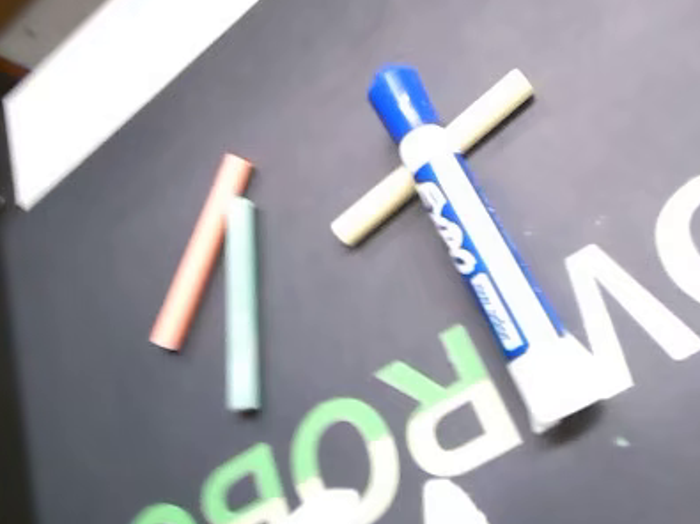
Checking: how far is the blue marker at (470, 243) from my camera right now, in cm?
17.3 centimeters
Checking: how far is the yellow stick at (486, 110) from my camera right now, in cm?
19.3 centimeters
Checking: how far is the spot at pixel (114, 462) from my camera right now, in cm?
26.2 centimeters
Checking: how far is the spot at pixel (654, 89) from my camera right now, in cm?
17.4 centimeters
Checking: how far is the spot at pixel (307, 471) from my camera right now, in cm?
21.4 centimeters
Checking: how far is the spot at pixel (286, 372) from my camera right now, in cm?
22.6 centimeters
